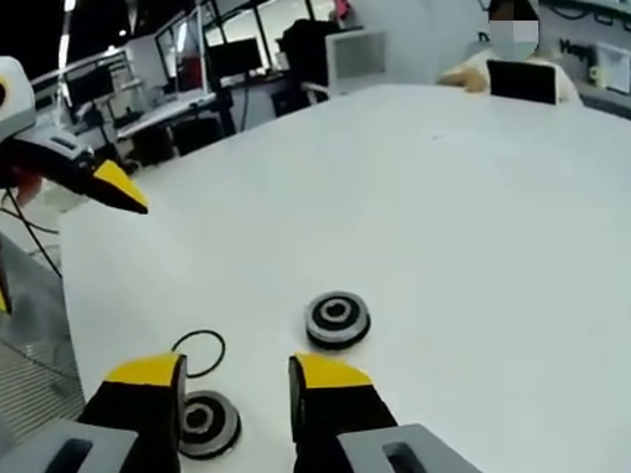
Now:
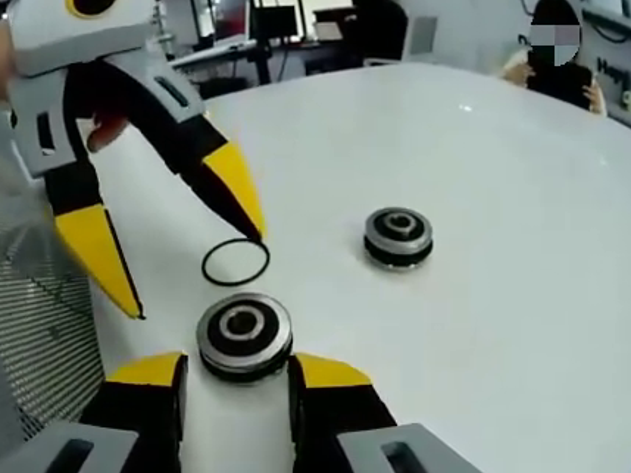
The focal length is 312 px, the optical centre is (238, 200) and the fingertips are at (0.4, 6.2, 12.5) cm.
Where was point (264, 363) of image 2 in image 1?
[218, 447]
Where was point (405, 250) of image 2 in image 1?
[343, 338]
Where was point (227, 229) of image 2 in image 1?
[187, 318]
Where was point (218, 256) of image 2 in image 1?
[183, 347]
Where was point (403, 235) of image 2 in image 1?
[340, 324]
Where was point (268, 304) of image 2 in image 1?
[218, 401]
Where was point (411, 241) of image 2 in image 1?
[348, 328]
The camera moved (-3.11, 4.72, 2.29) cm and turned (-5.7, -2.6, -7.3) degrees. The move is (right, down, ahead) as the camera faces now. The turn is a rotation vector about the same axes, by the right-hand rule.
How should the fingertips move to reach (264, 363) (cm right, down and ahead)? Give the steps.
Same point in image 1: (218, 447)
Lens distortion: too large to triangulate
Depth ~ 11.4 cm
Right of the camera ~ 1.1 cm
Down from the camera ~ 6.7 cm
From the fingertips = (right, down, depth) - fingertips = (1.1, 6.7, 11.4) - (0.4, 6.2, 12.5) = (0.7, 0.5, -1.1) cm
Between the fingers? yes
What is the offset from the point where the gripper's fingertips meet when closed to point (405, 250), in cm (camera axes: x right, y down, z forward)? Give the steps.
Same point in image 1: (343, 338)
Lens distortion: too large to triangulate
Depth ~ 15.1 cm
Right of the camera ~ 9.1 cm
Down from the camera ~ 2.7 cm
From the fingertips = (right, down, depth) - fingertips = (9.1, 2.7, 15.1) - (0.4, 6.2, 12.5) = (8.7, -3.5, 2.6) cm
Between the fingers? no
